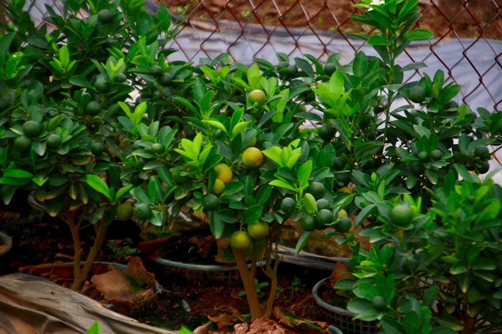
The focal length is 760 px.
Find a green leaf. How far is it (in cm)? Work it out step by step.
Location: (419, 35)
Edges: (404, 35), (434, 34)
Size in the image = √((434 - 404)² + (35 - 34)²) = 30 px
Physical size ≈ 4.8 cm
Distance = focal length · physical size / size in the image = 760 · 4.8 / 30 = 121.6 cm
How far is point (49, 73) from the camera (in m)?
1.53
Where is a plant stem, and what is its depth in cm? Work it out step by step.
Location: (272, 284)
Edges: (268, 317), (276, 242)
Size in the image = √((276 - 268)² + (317 - 242)²) = 75 px
Physical size ≈ 13.1 cm
Distance = focal length · physical size / size in the image = 760 · 13.1 / 75 = 132.7 cm
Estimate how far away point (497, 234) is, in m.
1.08
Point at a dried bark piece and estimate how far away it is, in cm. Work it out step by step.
Location: (126, 284)
Edges: (96, 289), (154, 279)
Size in the image = √((154 - 96)² + (289 - 279)²) = 59 px
Physical size ≈ 11.5 cm
Distance = focal length · physical size / size in the image = 760 · 11.5 / 59 = 148.1 cm
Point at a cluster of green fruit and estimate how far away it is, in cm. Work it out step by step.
Location: (318, 211)
Edges: (284, 197), (351, 226)
Size in the image = √((351 - 284)² + (226 - 197)²) = 73 px
Physical size ≈ 11.0 cm
Distance = focal length · physical size / size in the image = 760 · 11.0 / 73 = 114.5 cm
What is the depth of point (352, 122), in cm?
131.5
